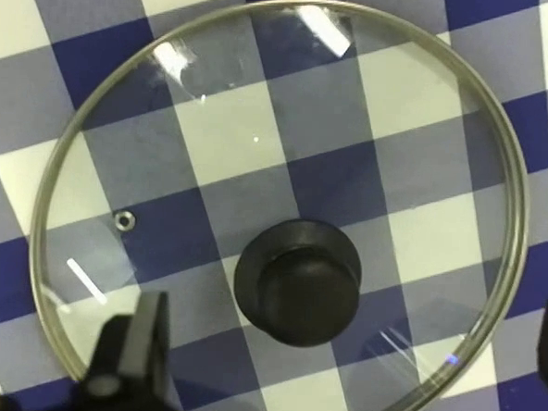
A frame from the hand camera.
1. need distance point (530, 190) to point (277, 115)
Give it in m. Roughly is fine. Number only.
0.14
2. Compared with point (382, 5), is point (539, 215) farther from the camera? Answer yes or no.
Yes.
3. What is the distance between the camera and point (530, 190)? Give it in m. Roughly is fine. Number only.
0.36
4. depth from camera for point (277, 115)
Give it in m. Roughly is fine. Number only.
0.32
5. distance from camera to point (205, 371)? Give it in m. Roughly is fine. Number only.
0.36
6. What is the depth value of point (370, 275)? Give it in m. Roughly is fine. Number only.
0.36
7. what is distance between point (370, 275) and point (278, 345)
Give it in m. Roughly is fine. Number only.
0.06
